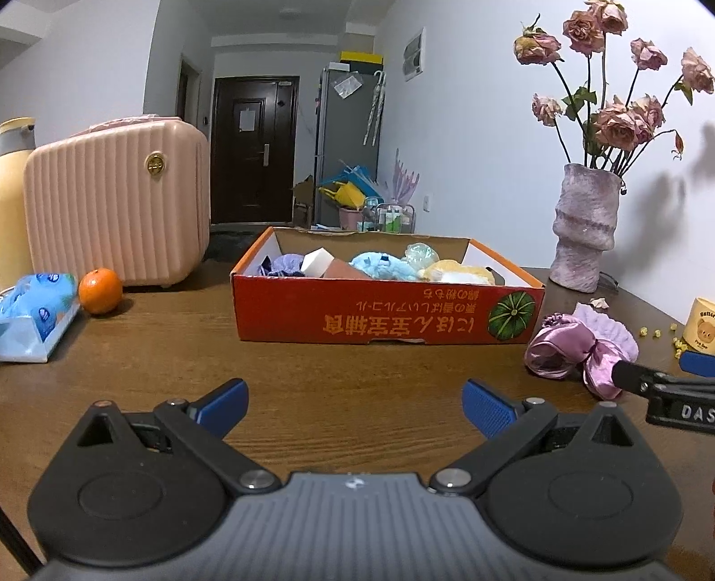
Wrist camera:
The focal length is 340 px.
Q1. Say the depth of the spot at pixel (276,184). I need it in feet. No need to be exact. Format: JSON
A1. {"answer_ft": 15}

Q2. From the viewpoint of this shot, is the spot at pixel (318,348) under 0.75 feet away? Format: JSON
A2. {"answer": false}

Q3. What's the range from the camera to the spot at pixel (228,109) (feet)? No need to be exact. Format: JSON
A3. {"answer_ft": 13}

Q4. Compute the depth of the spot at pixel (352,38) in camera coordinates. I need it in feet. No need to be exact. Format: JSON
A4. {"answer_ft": 10}

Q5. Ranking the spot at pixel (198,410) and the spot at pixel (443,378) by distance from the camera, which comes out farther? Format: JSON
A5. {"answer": "spot at pixel (443,378)"}

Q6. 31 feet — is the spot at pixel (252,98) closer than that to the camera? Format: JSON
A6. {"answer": true}

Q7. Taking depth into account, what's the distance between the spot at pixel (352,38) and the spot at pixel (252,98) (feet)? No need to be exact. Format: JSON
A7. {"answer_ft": 6}

